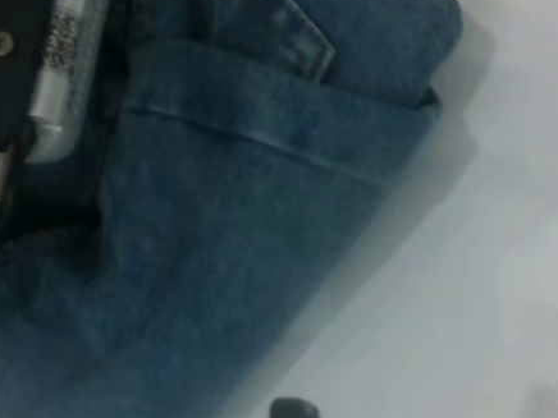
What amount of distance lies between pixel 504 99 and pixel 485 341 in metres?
0.077

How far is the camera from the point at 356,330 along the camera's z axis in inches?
10.35

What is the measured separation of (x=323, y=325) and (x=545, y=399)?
74 millimetres

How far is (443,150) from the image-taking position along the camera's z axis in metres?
0.260

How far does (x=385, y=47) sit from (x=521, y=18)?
50 millimetres

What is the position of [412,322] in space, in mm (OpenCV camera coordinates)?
(43, 37, 255)

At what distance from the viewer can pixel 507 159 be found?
0.250 meters

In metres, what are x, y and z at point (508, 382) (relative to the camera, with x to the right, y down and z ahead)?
(0.069, 0.052, 0.238)

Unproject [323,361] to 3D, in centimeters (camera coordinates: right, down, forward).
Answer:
(1.5, 5.2, 26.7)

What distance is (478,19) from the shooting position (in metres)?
0.264

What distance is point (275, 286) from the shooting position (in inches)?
9.75

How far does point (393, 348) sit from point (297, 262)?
0.044m

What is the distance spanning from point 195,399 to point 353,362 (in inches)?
2.15

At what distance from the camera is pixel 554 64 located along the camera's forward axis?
0.817 ft

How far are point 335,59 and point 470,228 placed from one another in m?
0.068

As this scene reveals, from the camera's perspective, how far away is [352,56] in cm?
24.3

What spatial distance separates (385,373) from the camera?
25.6 centimetres

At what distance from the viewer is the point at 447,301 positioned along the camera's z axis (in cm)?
25.1
